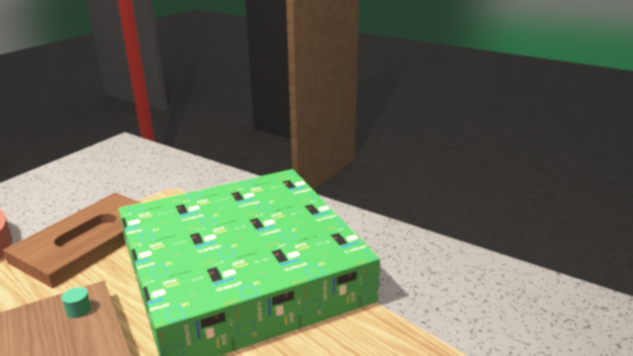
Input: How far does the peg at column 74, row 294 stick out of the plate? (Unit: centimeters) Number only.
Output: 1.5
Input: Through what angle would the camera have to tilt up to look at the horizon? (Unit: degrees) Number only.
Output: 28
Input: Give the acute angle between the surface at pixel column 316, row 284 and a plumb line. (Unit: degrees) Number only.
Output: 1
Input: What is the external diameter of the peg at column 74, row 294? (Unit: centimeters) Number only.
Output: 1.8
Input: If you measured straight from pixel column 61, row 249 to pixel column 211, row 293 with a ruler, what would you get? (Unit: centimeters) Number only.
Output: 18.3
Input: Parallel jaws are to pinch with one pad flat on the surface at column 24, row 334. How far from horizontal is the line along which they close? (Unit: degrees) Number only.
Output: 90
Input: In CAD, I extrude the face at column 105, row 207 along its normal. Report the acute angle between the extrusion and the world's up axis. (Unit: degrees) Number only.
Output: 0
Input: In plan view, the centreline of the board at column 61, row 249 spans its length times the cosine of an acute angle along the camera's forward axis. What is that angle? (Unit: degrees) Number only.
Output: 33
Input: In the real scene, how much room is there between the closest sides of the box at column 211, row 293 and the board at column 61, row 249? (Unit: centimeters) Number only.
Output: 0.5
